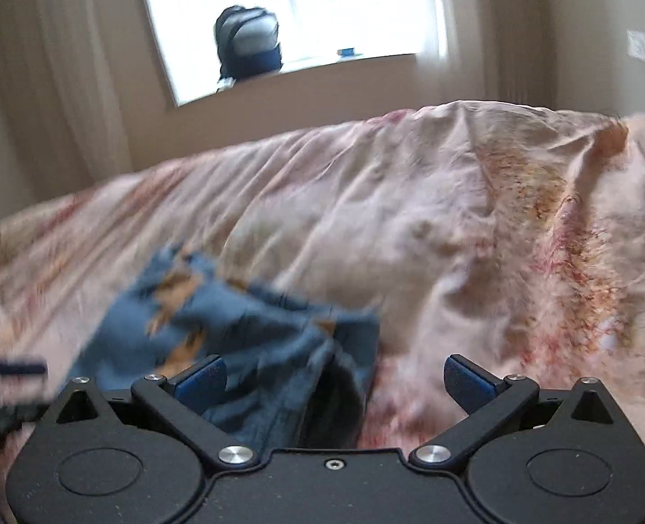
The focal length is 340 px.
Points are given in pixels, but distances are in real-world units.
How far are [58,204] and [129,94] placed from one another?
4.543 ft

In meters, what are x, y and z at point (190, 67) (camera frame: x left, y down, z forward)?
(0.774, -1.132, 1.624)

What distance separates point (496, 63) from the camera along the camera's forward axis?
3.619ft

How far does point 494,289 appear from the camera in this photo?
18.8 centimetres

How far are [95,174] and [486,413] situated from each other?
90.84 inches

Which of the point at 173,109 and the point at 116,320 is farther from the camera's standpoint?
the point at 173,109

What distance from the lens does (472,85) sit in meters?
1.203

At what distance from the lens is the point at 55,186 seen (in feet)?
5.788

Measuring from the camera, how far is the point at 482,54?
109.9 centimetres

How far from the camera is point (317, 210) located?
0.964 feet

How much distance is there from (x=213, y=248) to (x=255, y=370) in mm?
162

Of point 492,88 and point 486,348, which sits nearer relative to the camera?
point 486,348

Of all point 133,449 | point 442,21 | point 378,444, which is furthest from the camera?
point 442,21

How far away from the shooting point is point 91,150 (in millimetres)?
1616

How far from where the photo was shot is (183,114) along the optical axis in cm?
157.4

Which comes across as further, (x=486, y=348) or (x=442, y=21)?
(x=442, y=21)

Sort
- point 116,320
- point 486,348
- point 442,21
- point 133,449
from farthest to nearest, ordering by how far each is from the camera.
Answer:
1. point 442,21
2. point 116,320
3. point 486,348
4. point 133,449

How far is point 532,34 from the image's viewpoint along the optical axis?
37.98 inches

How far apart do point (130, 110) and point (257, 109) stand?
0.779 m

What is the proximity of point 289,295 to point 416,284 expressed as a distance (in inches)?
3.19

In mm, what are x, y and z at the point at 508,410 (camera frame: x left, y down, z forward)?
(-43, 34, 64)

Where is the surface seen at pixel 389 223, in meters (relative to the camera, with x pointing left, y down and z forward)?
(-0.050, -0.030, 0.251)

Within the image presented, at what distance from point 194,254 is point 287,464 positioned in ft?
0.841
